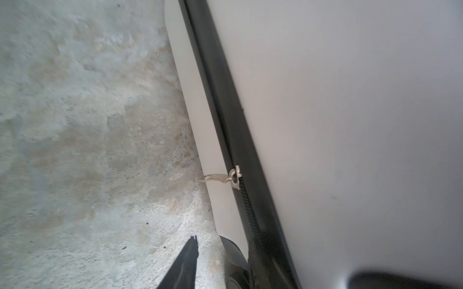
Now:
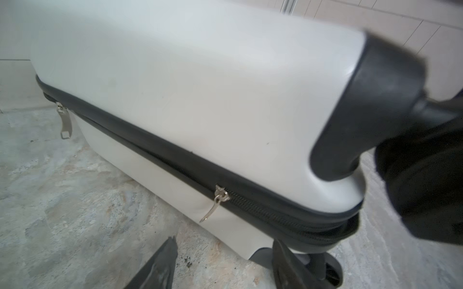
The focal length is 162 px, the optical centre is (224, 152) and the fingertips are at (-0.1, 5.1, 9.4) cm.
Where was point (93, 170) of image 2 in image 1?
[171, 83]
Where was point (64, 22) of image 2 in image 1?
out of view
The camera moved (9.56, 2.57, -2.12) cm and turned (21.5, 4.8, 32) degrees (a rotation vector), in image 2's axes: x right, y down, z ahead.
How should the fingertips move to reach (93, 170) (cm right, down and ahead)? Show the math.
In image 1: (171, 83)
Lens distortion: small
Without the rotation = (171, 83) rotated by (-21.5, -4.8, -32) degrees = (147, 184)
Disparity in x = 147 - 93 = 54 px
Pixels from centre = 147 - 224 = -77 px
Depth = (focal length * move right - pixels from centre * move ahead) / disparity = (162 * 9.56 - (-77) * (-2.12)) / 54 = (1548.72 - 163.24) / 54 = 1385.48 / 54 = 25.7 cm
Right of the camera ≈ -20.6 cm
Down from the camera ≈ 2.5 cm
From the fingertips = (right, down, depth) - fingertips = (-20.6, 2.5, 25.7) - (-0.1, 5.1, 9.4) = (-20.5, -2.6, 16.3) cm
Between the fingers? no
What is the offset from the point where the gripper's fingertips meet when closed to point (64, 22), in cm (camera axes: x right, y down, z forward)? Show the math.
In image 1: out of view, so can't triangulate
Estimated depth ≈ 12.0 cm
Right of the camera ≈ -11.8 cm
Down from the camera ≈ -9.1 cm
From the fingertips = (right, down, depth) - fingertips = (-11.8, -9.1, 12.0) - (-0.1, 5.1, 9.4) = (-11.7, -14.2, 2.6) cm
Between the fingers? no
